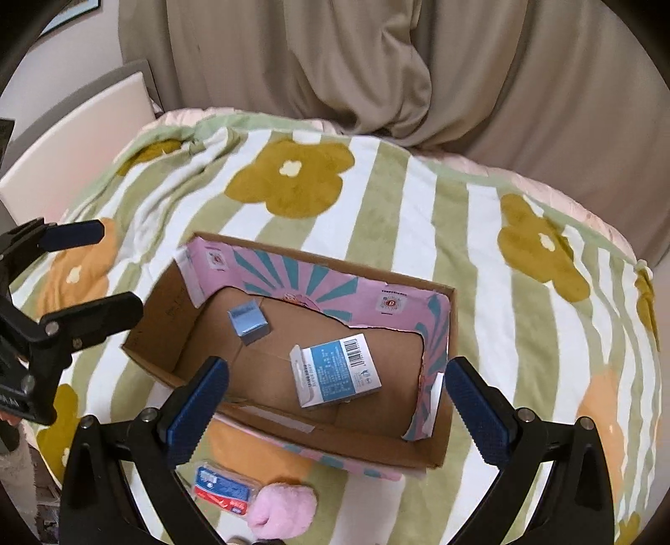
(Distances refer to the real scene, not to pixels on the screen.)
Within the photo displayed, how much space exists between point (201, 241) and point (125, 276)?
0.24 metres

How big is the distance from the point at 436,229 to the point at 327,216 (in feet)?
0.62

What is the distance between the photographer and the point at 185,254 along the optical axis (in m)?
0.27

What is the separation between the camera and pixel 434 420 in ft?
0.58

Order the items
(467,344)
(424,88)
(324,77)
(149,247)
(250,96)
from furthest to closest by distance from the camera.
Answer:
(250,96), (324,77), (424,88), (149,247), (467,344)

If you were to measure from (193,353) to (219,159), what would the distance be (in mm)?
473

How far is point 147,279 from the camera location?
0.36m

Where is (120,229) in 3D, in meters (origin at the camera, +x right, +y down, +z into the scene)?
(-0.430, -0.115, 0.372)

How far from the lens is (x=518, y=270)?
14.05 inches

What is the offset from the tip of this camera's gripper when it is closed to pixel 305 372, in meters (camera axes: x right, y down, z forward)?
(-0.032, 0.052, 0.131)

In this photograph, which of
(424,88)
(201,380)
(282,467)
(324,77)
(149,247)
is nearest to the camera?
(201,380)

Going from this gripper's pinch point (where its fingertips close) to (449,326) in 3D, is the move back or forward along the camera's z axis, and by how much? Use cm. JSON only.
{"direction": "forward", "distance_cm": 8.6}

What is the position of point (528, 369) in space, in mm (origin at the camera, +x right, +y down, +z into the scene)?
(261, 111, 264)

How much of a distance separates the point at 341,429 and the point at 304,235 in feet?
0.93

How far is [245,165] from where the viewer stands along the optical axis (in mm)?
510

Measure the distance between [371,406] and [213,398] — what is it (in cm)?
21.1

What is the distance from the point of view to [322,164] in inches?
19.23

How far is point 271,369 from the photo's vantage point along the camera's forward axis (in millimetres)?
287

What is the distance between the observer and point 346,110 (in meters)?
0.56

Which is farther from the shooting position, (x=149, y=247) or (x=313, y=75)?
(x=313, y=75)

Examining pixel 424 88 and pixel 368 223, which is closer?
pixel 368 223

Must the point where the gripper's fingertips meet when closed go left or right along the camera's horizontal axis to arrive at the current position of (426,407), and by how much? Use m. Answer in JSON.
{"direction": "right", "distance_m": 0.081}

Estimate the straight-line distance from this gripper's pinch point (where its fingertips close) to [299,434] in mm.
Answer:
83

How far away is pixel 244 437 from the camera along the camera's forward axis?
240mm

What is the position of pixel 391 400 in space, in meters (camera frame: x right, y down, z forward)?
(0.062, 0.125, 0.264)

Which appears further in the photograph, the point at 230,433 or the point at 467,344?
the point at 467,344

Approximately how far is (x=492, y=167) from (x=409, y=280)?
623 mm
